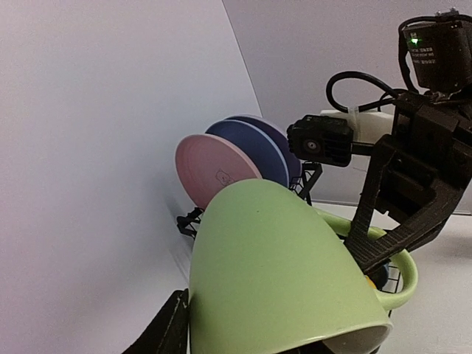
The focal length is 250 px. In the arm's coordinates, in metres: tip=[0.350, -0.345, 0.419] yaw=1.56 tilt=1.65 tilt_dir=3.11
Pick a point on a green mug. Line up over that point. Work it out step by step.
Green mug: pixel (277, 285)
Where the gripper would land: (228, 302)
Gap right in the image: about 0.021 m
Gap up in the image: about -0.012 m (measured parallel to the ground, though from here the point appears above the landing spot)
Image right, in the arm's axes = (cos(yaw), sin(yaw)) = (cos(1.56), sin(1.56)) = (0.011, 1.000)
Image up, in the arm's axes = (-sin(yaw), cos(yaw)) = (-1.000, 0.011)
Move = gap right * image right + gap up * image up = 0.021 * (0.011, 1.000) + (-0.012) * (-1.000, 0.011) = (0.012, 0.021) m
New position = tip + move = (0.350, -0.345) + (0.012, 0.021) = (0.362, -0.324) m
Length of the move = sqrt(0.012^2 + 0.021^2) = 0.024 m
Lined up before moving (within 0.02 m)? 0.024 >= 0.02, so no
